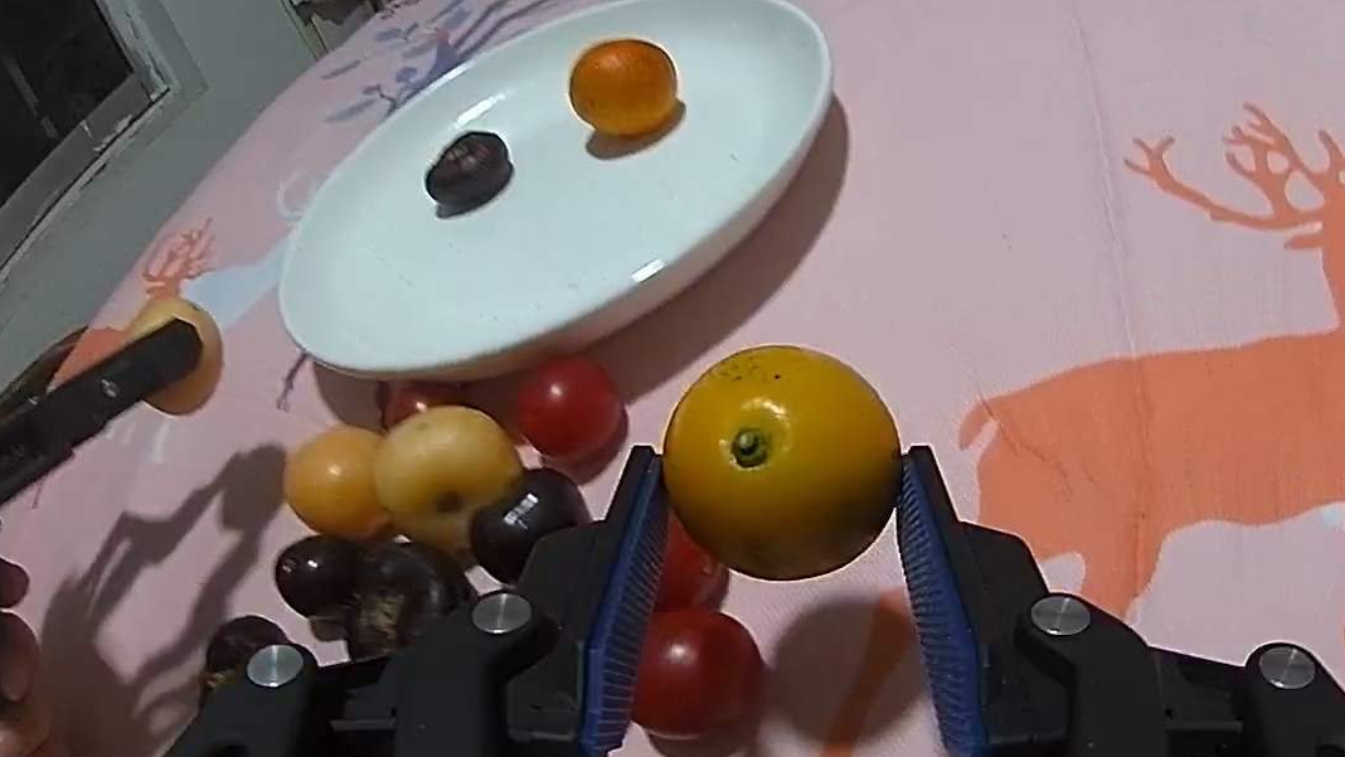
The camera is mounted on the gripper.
At which pixel can you see the pink deer-print cloth, and how far away, in millimetres? Answer: [1219, 171], 233 mm
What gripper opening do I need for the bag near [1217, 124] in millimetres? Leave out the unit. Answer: no bag visible
Does the yellow-orange citrus fruit near [781, 457] measure less than 25 mm from side to side? Reply YES or NO. Answer: NO
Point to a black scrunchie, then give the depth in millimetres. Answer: no black scrunchie in view
